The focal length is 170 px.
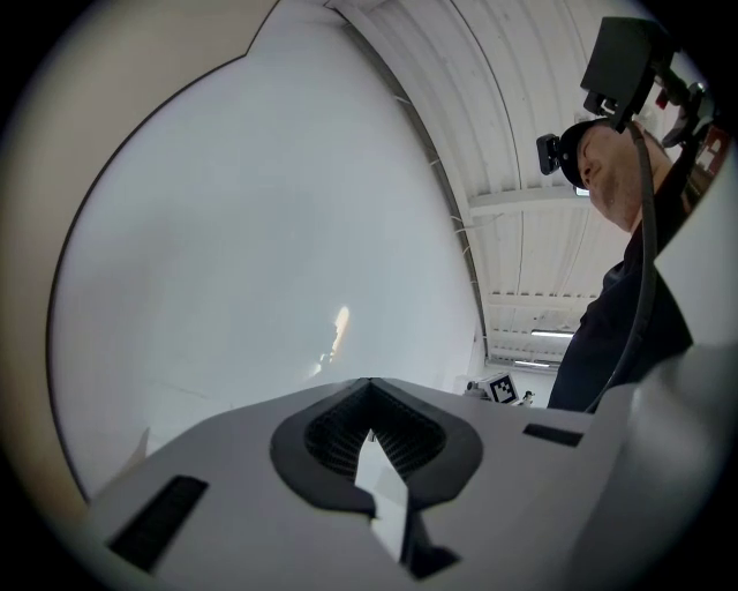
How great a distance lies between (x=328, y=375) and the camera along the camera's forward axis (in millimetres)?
542

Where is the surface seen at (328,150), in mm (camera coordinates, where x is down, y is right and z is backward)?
(-512, -148, -505)

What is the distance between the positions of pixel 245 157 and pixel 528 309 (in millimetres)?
4215

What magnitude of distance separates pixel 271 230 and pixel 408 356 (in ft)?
2.97

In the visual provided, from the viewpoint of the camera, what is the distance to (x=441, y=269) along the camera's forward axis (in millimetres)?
1365

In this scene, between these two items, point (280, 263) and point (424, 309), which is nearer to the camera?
point (280, 263)

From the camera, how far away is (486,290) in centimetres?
254.7

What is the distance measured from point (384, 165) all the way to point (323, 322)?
805 mm

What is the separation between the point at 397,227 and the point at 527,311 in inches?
141.77

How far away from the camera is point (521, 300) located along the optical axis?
2441mm

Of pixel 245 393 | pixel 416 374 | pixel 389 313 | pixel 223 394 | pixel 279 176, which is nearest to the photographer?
pixel 223 394

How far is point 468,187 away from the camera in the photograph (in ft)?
4.72

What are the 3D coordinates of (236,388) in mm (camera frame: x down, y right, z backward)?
(228, -321, -330)

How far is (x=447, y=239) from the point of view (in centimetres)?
153.8

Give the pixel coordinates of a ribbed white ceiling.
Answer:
(520,173)

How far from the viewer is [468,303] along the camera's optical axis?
7.845ft

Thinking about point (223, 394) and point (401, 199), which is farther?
point (401, 199)

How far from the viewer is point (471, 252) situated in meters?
1.94
